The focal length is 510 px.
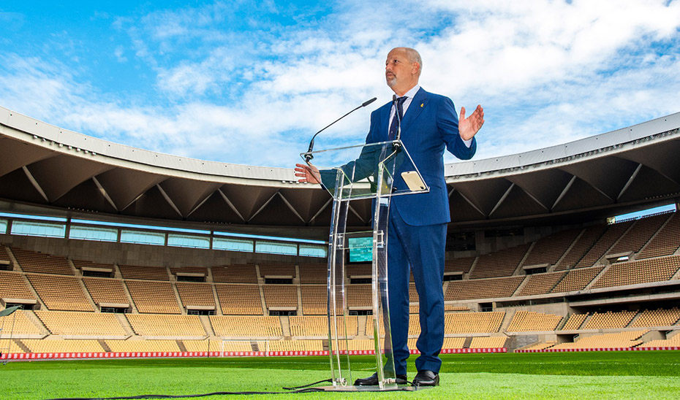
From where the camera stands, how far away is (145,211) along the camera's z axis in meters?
37.6

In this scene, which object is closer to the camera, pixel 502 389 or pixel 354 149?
pixel 502 389

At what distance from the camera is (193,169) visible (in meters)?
30.6

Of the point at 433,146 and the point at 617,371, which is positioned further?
the point at 617,371

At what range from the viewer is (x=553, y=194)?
35688 mm

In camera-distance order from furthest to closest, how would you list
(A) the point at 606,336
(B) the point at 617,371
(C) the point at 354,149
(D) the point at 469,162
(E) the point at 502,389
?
(D) the point at 469,162 → (A) the point at 606,336 → (B) the point at 617,371 → (C) the point at 354,149 → (E) the point at 502,389

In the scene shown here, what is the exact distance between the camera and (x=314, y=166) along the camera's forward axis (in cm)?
397

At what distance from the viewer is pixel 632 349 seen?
957 inches

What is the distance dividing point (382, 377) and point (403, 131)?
1.97m

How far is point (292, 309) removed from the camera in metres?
38.6

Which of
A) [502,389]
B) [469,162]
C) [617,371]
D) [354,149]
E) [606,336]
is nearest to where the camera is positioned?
[502,389]

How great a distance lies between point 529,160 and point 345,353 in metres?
29.2

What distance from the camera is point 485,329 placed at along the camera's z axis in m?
33.8

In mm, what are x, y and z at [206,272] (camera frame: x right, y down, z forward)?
(-10663, 5814, 40438)

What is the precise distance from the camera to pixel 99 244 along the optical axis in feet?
123

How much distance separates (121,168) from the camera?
29062 millimetres

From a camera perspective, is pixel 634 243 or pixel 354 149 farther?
pixel 634 243

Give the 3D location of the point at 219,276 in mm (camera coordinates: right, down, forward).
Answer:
(-9596, 6096, 40375)

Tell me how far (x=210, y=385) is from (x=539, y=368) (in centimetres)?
518

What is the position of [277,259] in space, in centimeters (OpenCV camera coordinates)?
(-532, 507, 4303)

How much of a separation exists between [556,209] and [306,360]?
83.0ft

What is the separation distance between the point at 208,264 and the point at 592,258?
29.0 m

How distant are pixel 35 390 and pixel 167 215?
118 feet
